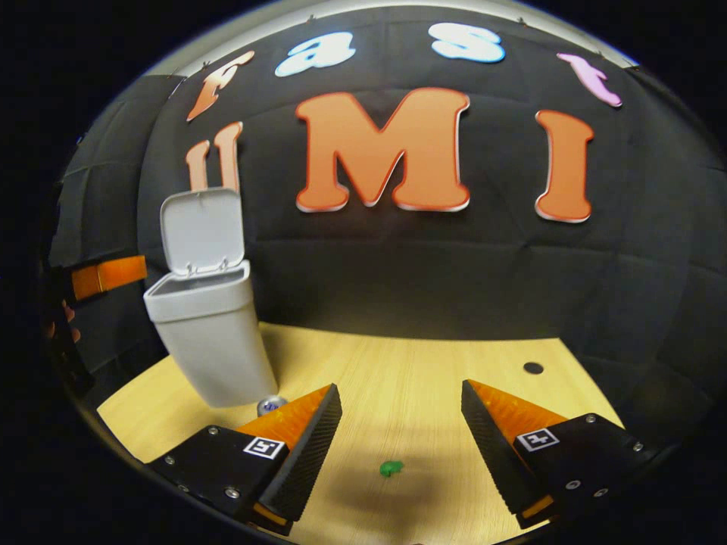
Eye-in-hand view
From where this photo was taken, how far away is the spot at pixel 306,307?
Along the camera's viewing axis, the spot at pixel 306,307 is 28.0 in out.
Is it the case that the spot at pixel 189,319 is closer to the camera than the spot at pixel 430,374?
yes
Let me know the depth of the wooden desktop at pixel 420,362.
The wooden desktop at pixel 420,362 sits 22.1 in from the camera.
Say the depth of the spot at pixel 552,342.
The spot at pixel 552,342 lies at roughly 22.1 in from the camera.
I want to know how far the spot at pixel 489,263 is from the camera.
The z-distance from the camera to the spot at pixel 489,263 is 21.6 in.
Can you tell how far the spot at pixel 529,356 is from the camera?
The scene depth at the spot at pixel 529,356 is 20.6 in.
